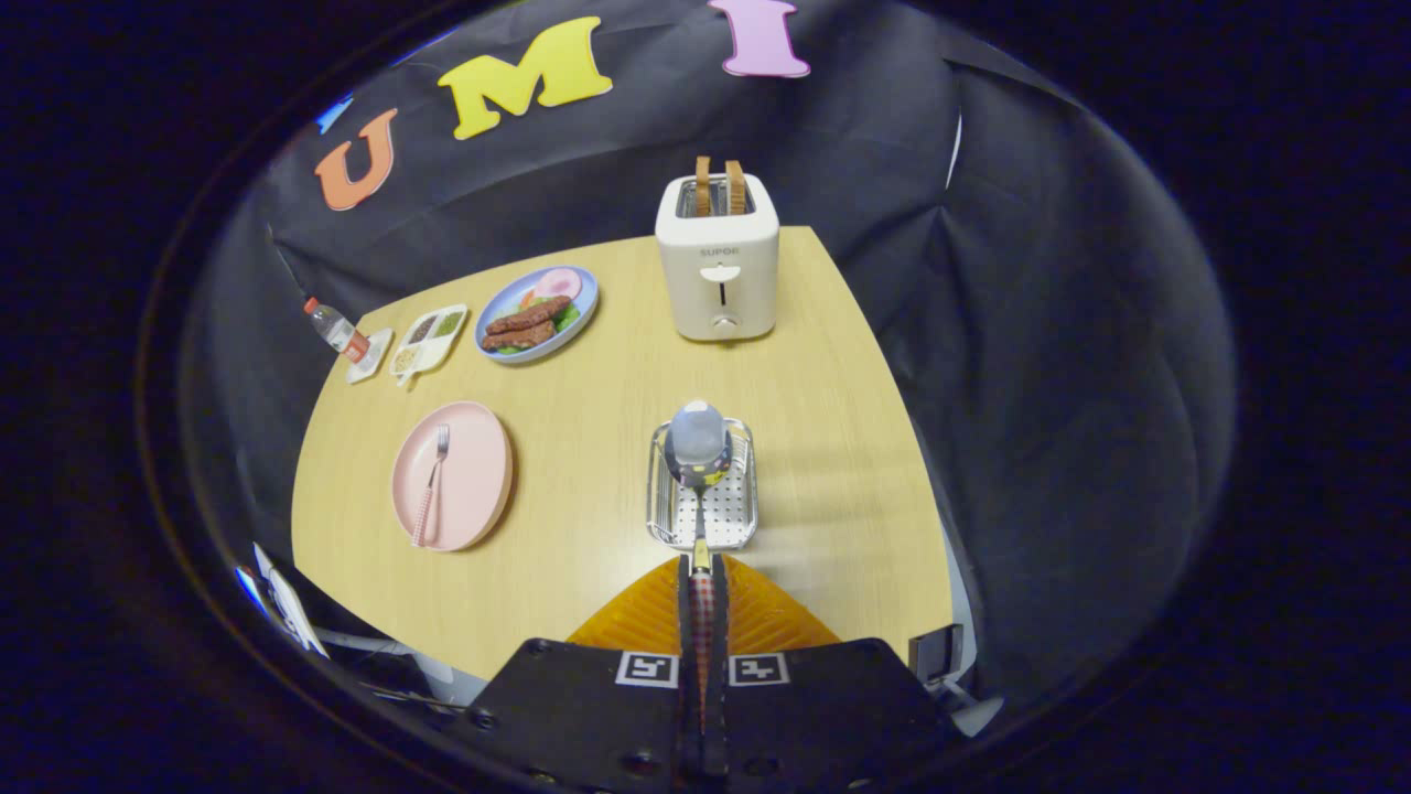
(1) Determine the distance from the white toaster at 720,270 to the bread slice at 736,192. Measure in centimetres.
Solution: approximately 12.1 centimetres
